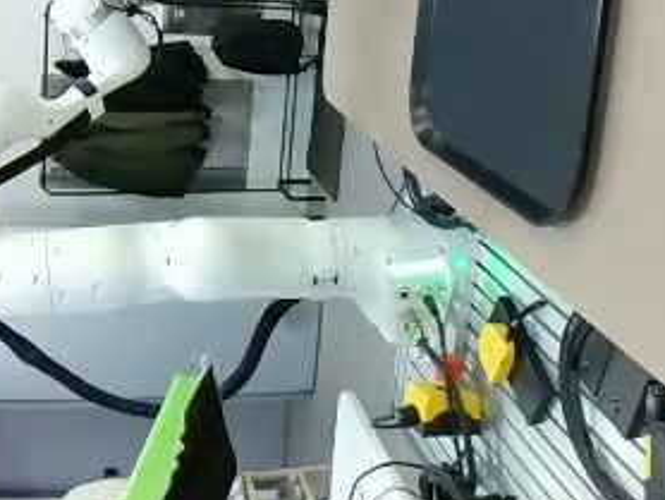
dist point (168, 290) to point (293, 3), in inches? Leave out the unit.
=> 144.0
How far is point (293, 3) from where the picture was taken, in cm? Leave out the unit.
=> 447.9
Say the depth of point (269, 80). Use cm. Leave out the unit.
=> 455.7
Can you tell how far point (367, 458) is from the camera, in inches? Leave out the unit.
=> 54.1
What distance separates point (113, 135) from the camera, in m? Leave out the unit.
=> 4.062
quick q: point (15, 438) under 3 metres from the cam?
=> nope
